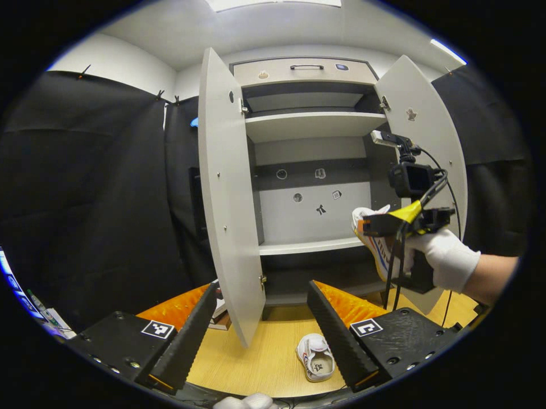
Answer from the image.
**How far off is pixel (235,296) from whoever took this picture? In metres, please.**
0.276 m.

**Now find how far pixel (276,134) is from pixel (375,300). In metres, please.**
0.804 m.

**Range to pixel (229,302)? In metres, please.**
0.251 m.

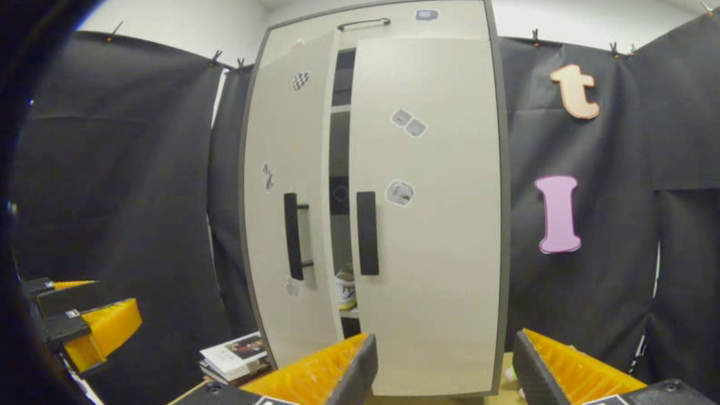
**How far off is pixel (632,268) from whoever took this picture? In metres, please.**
0.704 m.

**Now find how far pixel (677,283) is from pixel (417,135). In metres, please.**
1.064 m.

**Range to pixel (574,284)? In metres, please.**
0.803 m.

